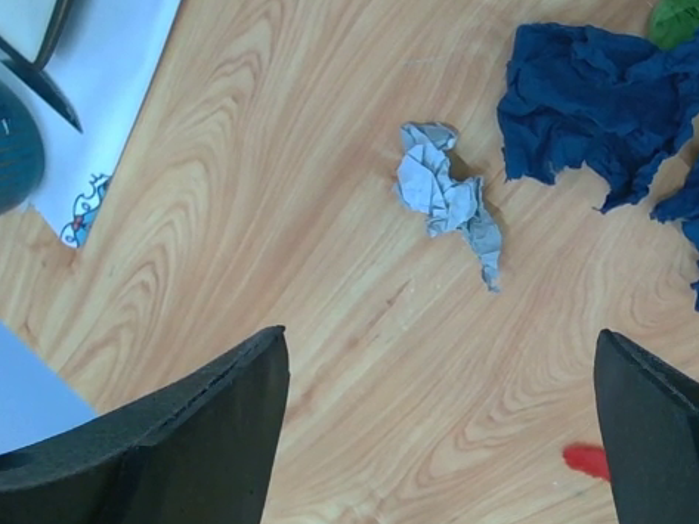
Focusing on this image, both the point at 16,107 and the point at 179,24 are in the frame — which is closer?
the point at 179,24

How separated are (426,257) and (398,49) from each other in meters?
0.098

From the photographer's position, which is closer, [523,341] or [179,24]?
[523,341]

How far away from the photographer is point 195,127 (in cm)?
35.1

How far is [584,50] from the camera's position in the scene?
0.211 m

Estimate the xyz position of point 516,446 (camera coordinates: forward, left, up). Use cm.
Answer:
(33.0, -8.9, -9.8)

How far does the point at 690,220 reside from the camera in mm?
231

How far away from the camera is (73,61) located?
371mm

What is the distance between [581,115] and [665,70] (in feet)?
0.124

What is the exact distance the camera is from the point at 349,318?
351mm

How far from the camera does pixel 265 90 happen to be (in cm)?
32.1

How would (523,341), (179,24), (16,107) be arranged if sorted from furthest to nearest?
(16,107) > (179,24) > (523,341)

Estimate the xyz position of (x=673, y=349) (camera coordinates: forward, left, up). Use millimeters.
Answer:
(268, -145, -39)

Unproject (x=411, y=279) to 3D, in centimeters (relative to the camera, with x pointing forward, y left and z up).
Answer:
(32.2, -3.2, -0.9)

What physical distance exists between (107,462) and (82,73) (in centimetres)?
34.0

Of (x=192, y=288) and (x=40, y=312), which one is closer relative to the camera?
(x=192, y=288)

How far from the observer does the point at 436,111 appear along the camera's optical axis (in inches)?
11.08

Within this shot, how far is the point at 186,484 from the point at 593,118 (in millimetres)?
200

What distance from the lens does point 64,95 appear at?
15.14 inches

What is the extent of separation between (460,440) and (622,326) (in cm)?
11.7

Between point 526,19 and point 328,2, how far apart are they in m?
0.090

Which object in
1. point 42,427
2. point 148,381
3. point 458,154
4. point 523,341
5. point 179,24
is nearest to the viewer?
point 458,154

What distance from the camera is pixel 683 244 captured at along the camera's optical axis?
0.815 feet
